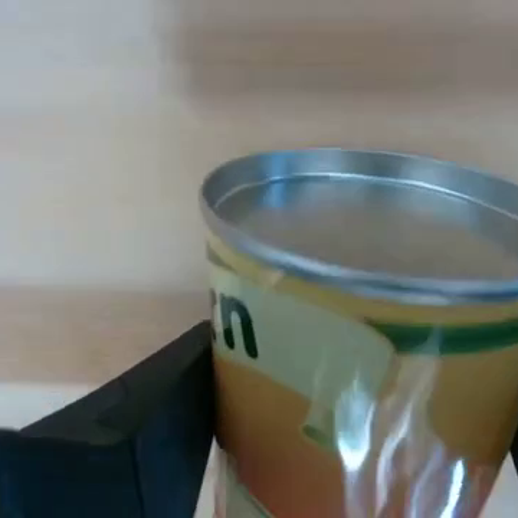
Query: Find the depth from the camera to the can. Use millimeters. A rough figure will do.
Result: 66
